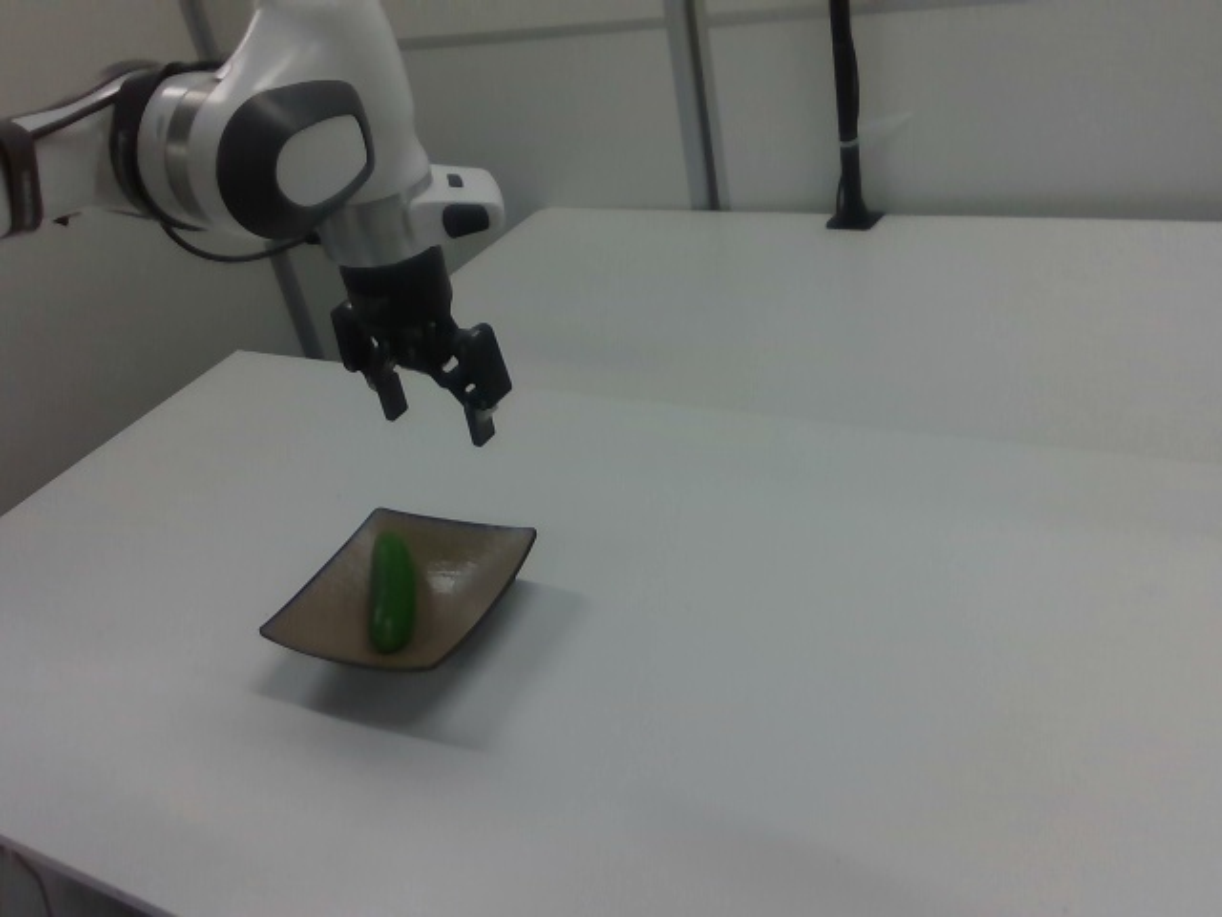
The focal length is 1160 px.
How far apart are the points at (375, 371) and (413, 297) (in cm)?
11.3
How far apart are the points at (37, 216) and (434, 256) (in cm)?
25.7
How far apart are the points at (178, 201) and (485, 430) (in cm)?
28.6
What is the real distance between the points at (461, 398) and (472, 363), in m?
0.041
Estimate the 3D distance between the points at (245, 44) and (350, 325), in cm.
25.3
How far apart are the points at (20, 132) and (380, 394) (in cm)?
33.6
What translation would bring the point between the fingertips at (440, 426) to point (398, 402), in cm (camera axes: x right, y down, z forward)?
-3.7, -2.1, 1.6
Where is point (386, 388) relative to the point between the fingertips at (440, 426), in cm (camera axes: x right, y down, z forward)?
-4.3, -3.1, 0.1
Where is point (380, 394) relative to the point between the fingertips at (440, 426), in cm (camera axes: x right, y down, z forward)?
-4.7, -2.6, -0.2
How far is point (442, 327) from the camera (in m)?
0.851
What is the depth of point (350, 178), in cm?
71.7
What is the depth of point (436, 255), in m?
0.830
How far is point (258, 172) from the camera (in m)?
0.671
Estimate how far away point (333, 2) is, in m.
0.702
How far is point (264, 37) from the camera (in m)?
0.694
